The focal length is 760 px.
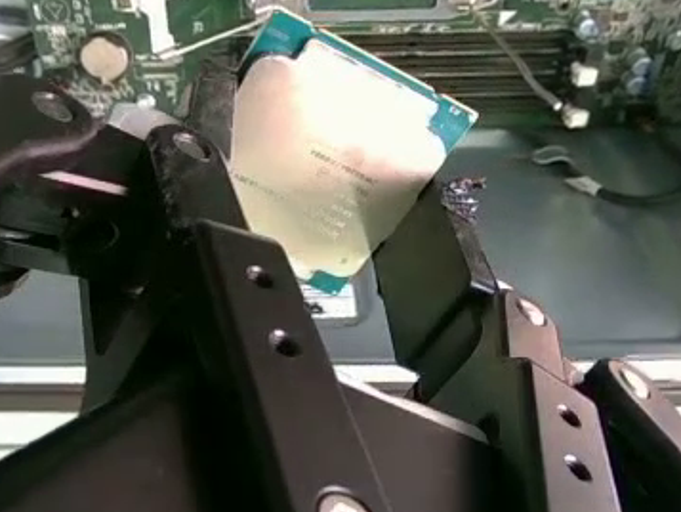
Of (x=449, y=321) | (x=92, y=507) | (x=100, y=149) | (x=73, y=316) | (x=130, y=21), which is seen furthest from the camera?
(x=130, y=21)

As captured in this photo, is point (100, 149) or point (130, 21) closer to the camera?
point (100, 149)

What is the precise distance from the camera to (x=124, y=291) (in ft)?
0.349

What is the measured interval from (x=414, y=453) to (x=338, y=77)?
75mm

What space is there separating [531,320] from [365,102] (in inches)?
1.95

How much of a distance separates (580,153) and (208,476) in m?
0.300

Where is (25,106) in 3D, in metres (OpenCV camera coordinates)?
(-0.041, -0.020, 0.095)

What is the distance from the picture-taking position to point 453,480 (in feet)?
0.284

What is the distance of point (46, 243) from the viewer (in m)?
0.102

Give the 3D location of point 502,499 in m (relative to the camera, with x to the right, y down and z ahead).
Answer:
(0.018, 0.027, 0.088)

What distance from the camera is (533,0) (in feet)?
1.006

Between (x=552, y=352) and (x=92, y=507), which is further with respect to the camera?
(x=552, y=352)

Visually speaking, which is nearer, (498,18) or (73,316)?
(73,316)

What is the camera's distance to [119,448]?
6.6 cm

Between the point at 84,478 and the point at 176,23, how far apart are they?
275 mm

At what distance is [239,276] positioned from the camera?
0.276 feet

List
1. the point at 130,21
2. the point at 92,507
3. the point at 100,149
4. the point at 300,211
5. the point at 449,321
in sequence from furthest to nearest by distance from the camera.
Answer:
the point at 130,21
the point at 300,211
the point at 449,321
the point at 100,149
the point at 92,507

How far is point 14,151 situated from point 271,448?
0.049 metres

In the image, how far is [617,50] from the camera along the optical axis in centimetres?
32.7

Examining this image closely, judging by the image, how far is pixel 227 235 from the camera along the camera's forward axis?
0.294 ft

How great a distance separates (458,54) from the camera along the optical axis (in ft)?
1.057

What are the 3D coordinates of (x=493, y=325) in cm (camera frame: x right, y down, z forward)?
(2.3, 1.0, 11.9)

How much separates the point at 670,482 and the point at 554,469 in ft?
0.092
